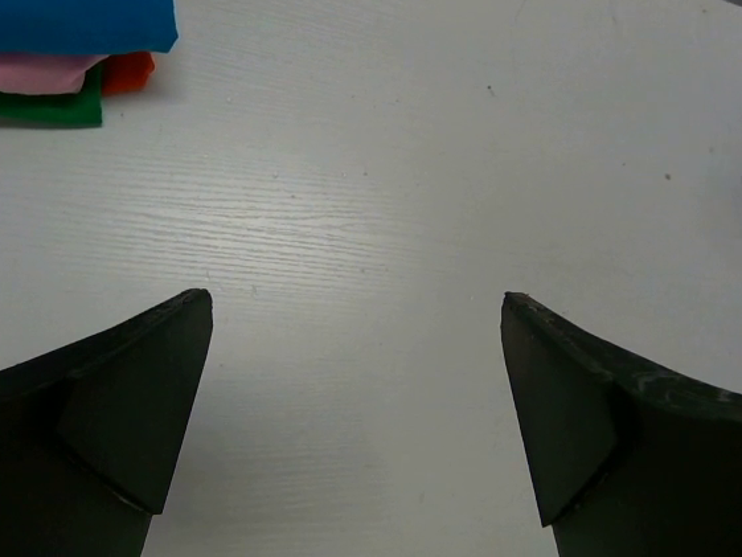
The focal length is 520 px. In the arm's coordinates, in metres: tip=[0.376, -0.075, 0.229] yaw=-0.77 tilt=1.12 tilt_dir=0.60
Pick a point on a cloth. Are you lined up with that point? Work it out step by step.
Cloth: at (31, 74)
Going straight down, the gripper lands at: (245, 327)
Gap right in the image ≈ -0.130 m
Gap up in the image ≈ 0.132 m
Image right, in the arm's axes = (cos(yaw), sin(yaw)) = (cos(-0.77), sin(-0.77)) = (0.718, -0.696)
Image up, in the arm's axes = (-sin(yaw), cos(yaw)) = (0.696, 0.718)
Move = gap right × image right + gap up × image up = -0.130 × (0.718, -0.696) + 0.132 × (0.696, 0.718) = (-0.001, 0.185) m
Target = tip + move = (0.376, -0.075) + (-0.001, 0.185) = (0.375, 0.110) m
Length of the move = √((-0.001)² + 0.185²) = 0.185 m
Lined up (within 0.02 m)? 0.185 ≥ 0.02, so no
